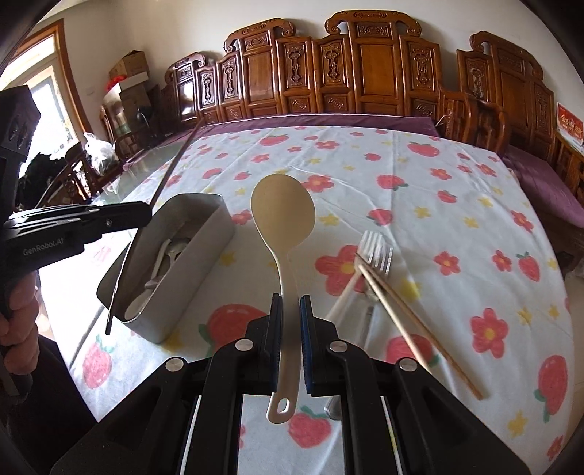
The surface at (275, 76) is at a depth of 105.4 centimetres.
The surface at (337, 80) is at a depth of 94.9 centimetres.
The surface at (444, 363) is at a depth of 14.6 centimetres.
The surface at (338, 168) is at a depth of 39.0 centimetres.
